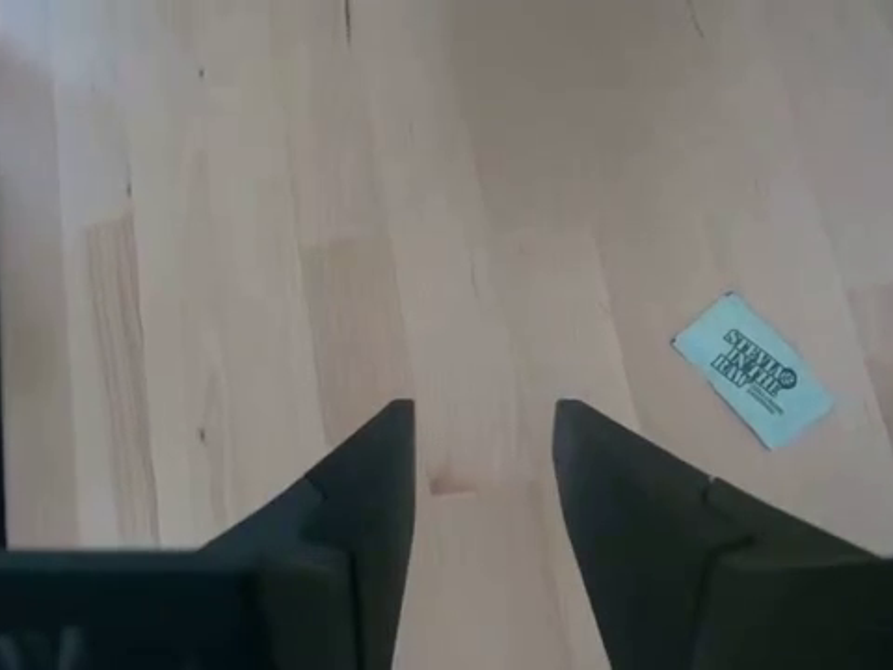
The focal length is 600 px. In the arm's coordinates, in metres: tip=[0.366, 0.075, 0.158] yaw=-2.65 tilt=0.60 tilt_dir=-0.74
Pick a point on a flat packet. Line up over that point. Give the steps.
Flat packet: pixel (752, 369)
Going straight down, the gripper lands at: (519, 445)
Gap right in the picture ≈ 0.097 m
Gap up in the picture ≈ 0.031 m
Picture right, in the arm's axes = (cos(yaw), sin(yaw)) = (cos(-2.65), sin(-2.65)) = (-0.882, -0.472)
Picture up, in the arm's axes = (-sin(yaw), cos(yaw)) = (0.472, -0.882)
Move = gap right * picture right + gap up * picture up = 0.097 * (-0.882, -0.472) + 0.031 * (0.472, -0.882) = (-0.071, -0.073) m
New position = tip + move = (0.366, 0.075) + (-0.071, -0.073) = (0.295, 0.002) m
Length of the move = sqrt((-0.071)^2 + (-0.073)^2) = 0.102 m
Already lined up (within 0.02 m)? 0.102 >= 0.02, so no
